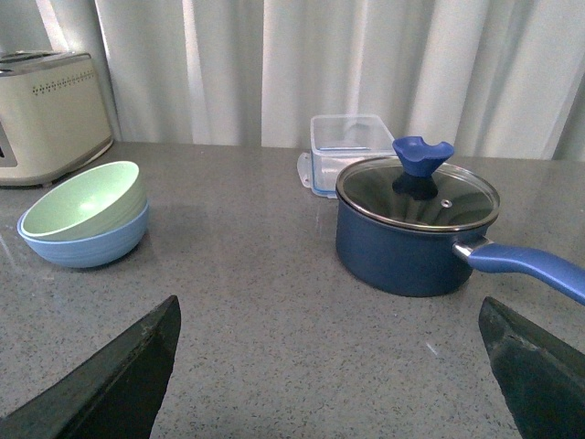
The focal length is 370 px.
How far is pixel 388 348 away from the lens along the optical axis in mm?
322

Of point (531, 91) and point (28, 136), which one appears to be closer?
point (28, 136)

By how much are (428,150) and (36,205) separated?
17.63 inches

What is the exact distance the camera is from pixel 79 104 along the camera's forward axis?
659mm

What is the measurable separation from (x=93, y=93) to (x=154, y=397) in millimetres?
767

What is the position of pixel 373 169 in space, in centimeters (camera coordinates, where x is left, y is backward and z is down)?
(-9.6, -43.4, -6.5)

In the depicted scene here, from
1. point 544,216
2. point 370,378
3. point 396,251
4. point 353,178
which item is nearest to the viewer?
point 370,378

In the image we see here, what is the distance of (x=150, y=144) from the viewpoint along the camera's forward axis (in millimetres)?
798

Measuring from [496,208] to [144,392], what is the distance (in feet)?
1.206

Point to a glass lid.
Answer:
(417, 224)

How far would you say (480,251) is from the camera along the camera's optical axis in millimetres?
321

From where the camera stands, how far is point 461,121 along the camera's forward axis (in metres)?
0.736

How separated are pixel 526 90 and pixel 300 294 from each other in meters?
0.612

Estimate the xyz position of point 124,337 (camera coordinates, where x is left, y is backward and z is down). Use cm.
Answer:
(3.7, -8.0, 2.5)

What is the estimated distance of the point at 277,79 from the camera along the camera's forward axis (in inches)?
27.55

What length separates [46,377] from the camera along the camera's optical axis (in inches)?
11.63

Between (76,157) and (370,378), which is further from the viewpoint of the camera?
(76,157)

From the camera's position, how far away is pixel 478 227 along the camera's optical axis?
335 mm
